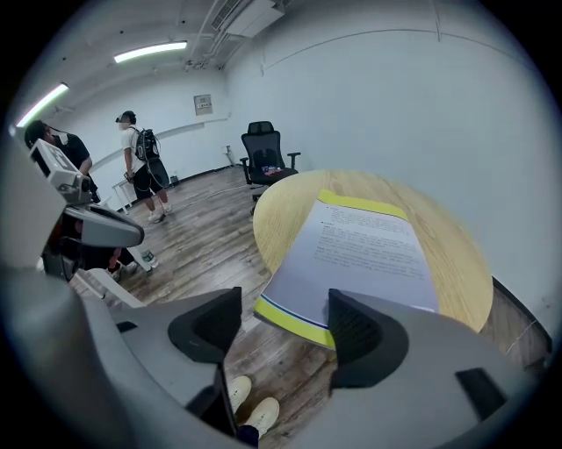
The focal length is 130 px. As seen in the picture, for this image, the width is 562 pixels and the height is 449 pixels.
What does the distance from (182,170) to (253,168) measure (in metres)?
2.96

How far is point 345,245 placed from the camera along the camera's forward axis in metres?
0.16

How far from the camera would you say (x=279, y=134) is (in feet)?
5.25

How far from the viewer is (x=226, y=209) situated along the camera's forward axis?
69.12 inches

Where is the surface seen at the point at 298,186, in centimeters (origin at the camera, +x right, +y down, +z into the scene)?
(4.4, -11.4, 35.7)

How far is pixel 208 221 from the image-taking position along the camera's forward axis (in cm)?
155.4

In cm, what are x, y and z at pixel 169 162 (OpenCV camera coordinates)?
(-301.2, -174.0, 271.6)

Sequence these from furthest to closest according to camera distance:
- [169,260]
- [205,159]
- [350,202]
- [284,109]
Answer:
[205,159] > [284,109] > [169,260] > [350,202]

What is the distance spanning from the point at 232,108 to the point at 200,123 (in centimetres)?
94.5

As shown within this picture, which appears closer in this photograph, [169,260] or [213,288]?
[213,288]

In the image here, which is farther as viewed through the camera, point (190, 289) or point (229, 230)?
point (229, 230)

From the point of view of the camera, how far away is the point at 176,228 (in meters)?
1.47

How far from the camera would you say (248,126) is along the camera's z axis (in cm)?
145.7

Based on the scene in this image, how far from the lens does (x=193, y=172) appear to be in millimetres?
3263

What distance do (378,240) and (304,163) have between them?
2.16 meters

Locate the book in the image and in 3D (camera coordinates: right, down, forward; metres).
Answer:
[370,249], at (0.113, 0.029, 0.151)

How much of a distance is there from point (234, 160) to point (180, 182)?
69.05 inches

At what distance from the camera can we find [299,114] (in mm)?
1627
